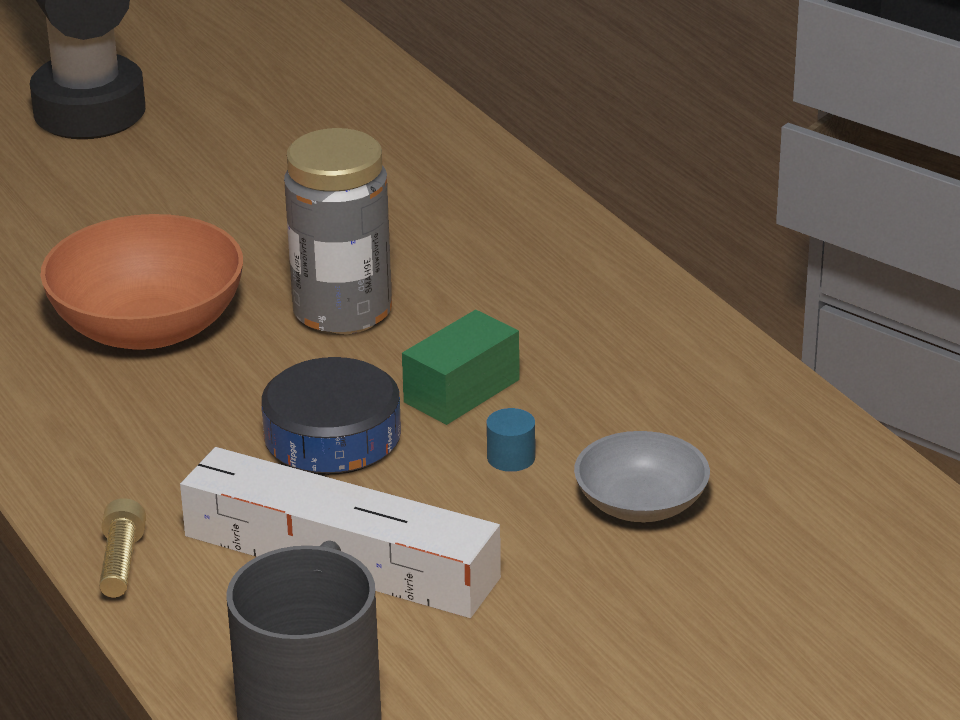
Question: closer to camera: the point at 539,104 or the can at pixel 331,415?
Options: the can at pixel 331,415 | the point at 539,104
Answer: the can at pixel 331,415

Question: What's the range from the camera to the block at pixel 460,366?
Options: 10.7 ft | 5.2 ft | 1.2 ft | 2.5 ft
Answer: 5.2 ft

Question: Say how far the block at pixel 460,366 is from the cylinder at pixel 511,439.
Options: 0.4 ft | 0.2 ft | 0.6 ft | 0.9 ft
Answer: 0.2 ft

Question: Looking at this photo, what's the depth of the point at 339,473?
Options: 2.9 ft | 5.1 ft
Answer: 5.1 ft

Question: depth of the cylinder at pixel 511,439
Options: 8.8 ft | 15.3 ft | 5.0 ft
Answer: 5.0 ft

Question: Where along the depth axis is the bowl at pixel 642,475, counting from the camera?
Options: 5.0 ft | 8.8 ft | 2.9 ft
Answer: 5.0 ft

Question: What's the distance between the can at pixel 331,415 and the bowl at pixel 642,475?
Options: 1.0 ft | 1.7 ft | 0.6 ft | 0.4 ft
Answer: 0.6 ft

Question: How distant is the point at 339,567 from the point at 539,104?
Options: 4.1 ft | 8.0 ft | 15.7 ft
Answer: 8.0 ft

